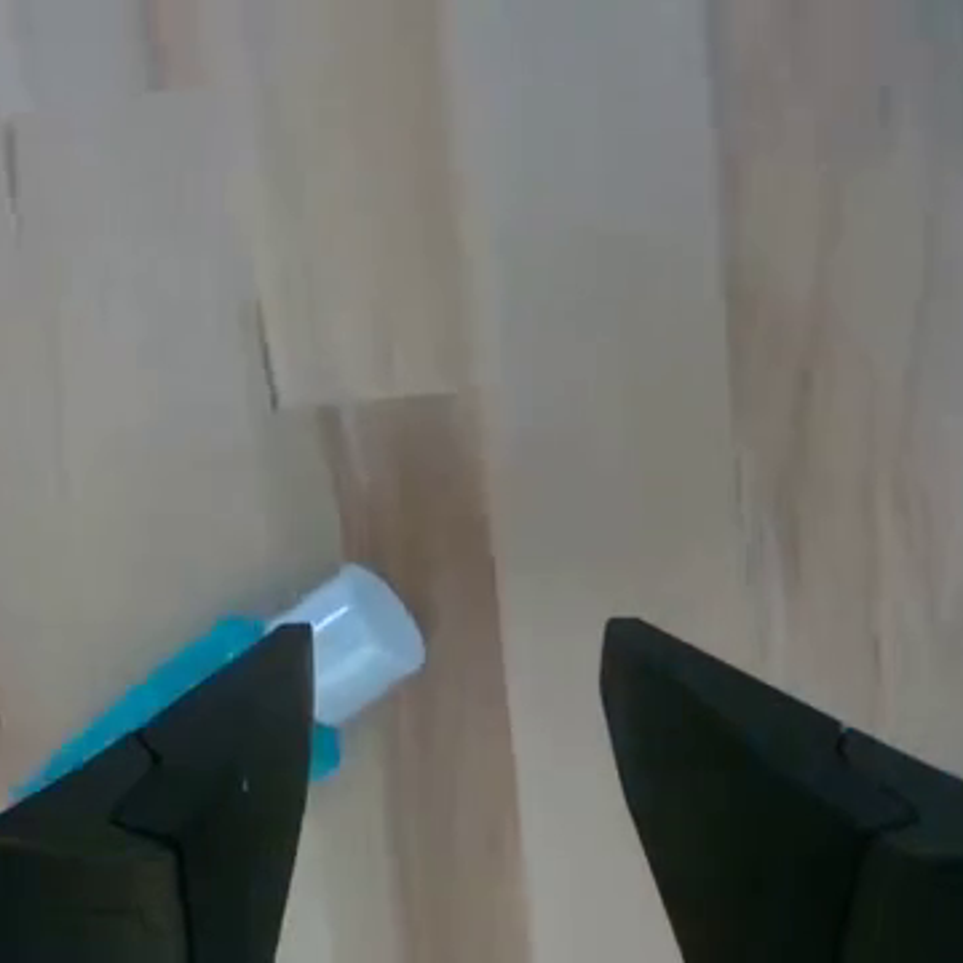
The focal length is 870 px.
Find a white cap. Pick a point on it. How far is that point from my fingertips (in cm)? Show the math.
Where the fingertips would meet: pixel (468, 641), depth ≈ 11.0 cm
White cap: pixel (367, 640), depth ≈ 16.0 cm
Ahead = object depth - fingertip depth = 16.0 - 11.0 = 5.0 cm
Right of the fingertips ≈ -1.4 cm
Down from the fingertips ≈ 0.9 cm
Distance = √(ahead² + right² + down²) = √(5.0² + (-1.4)² + 0.9²) = 5.3 cm
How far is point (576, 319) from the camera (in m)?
0.151
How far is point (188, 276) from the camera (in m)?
0.165
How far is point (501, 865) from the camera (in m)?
0.173
